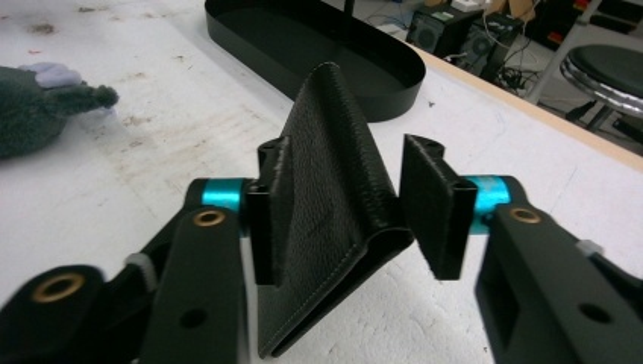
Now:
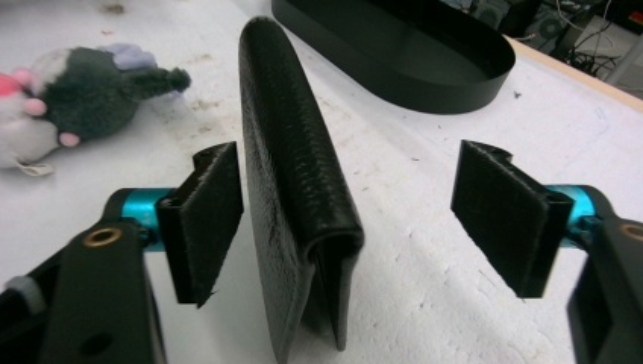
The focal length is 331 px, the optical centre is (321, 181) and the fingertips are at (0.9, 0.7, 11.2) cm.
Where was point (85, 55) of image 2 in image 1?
[4, 74]
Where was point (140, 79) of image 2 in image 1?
[63, 96]
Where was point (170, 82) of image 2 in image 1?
[96, 99]
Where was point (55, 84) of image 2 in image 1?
out of view
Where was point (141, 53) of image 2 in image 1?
[66, 72]
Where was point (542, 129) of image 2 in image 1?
[450, 133]
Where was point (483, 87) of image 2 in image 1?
[400, 96]
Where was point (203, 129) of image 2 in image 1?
[135, 143]
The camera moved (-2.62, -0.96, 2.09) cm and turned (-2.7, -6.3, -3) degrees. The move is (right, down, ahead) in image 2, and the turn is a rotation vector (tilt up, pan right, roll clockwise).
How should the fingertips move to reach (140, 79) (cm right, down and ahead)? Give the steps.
In image 1: (63, 96)
Lens distortion: small
Corrected for the turn = (63, 96) rotated by (2.7, 6.3, 3) degrees = (119, 74)
Shift in x = 119 − 140 = -21 px
Pixels from centre = 119 − 321 = -202 px
Depth = (focal length × move right − pixels from centre × move ahead) / shift = (331 × (-2.62) − (-202) × 2.09) / (-21) = (-867.22 − (-422.18)) / (-21) = -445.04 / (-21) = 21.2 cm
Right of the camera = (x − centre x) × depth / focal length = (140 − 321) × 21.2 / 331 = -11.6 cm
Down from the camera = (y − centre y) × depth / focal length = (79 − 181) × 21.2 / 331 = -6.5 cm
Offset = (right, down, depth) − fingertips = (-11.6, -6.5, 21.2) − (0.9, 0.7, 11.2) = (-12.5, -7.2, 10.0) cm
Would the fingertips close on that exact spot? no
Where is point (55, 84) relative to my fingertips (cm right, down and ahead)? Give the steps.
In image 1: out of view, so can't triangulate
Depth by eye ≈ 19.2 cm
Right of the camera ≈ -15.6 cm
Down from the camera ≈ -5.7 cm
Offset = (right, down, depth) − fingertips = (-15.6, -5.7, 19.2) − (0.9, 0.7, 11.2) = (-16.5, -6.4, 8.0) cm
Would the fingertips close on that exact spot? no
